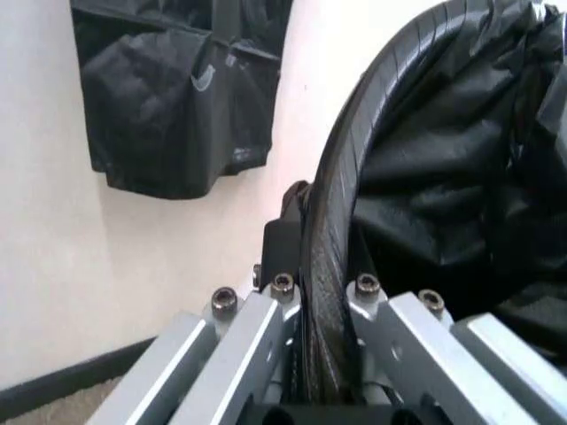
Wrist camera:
1. Distance of the spot at pixel (338, 25) from the lens?
19.7 inches
2. Is it the case that the spot at pixel (345, 149) is closer to the camera than the spot at pixel (434, 86)? Return a boolean.
true
3. Tell me whether the spot at pixel (104, 275) is closer to the camera than the spot at pixel (162, 28). Return a boolean.
false
4. Estimate the distance that separates the spot at pixel (338, 25) and the spot at pixel (104, 275).
20.1 inches
